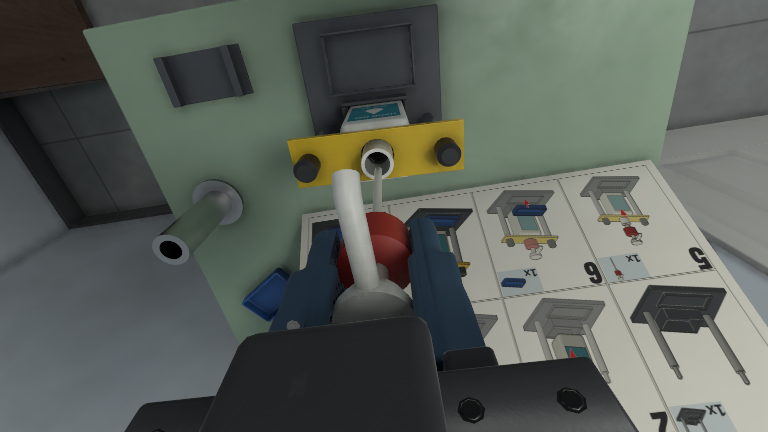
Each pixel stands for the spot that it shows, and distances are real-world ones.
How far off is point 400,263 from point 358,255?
0.127 feet

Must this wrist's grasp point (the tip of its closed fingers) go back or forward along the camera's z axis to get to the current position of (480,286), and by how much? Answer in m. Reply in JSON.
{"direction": "forward", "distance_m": 0.187}

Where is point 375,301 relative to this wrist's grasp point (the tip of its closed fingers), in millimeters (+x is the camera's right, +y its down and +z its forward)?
(0, 11, -51)

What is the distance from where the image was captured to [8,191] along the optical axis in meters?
1.08

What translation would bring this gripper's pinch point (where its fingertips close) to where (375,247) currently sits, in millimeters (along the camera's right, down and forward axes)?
(0, -3, -26)

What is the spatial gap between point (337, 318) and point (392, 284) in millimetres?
21

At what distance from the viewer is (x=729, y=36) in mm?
1056

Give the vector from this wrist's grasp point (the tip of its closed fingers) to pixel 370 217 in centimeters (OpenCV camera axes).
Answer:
(-0.3, -1.5, -1.3)

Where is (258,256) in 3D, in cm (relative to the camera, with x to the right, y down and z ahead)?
(-17.0, 5.5, 45.9)

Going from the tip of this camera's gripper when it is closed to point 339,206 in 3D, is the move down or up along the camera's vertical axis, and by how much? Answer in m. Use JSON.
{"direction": "up", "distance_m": 0.018}

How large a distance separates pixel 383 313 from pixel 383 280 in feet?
0.04

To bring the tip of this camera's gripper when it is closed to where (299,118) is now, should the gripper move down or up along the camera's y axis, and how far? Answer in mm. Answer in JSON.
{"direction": "up", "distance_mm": 124}

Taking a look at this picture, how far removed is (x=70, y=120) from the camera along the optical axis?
3.781ft

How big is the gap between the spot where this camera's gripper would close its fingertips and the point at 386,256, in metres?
0.03

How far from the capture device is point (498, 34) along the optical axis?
0.34m

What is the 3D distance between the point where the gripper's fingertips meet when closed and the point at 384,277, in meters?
0.03

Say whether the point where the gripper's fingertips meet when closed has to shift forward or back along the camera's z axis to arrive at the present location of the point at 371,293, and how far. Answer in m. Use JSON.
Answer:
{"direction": "back", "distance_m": 0.053}

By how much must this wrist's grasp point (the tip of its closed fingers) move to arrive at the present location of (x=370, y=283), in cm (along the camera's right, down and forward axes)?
(-0.1, 0.5, -5.3)

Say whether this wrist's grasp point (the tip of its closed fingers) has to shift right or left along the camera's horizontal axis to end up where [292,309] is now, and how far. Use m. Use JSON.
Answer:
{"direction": "left", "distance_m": 0.026}

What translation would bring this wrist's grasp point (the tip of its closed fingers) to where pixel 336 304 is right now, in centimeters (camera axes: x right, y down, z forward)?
(-1.2, 1.3, -4.7)
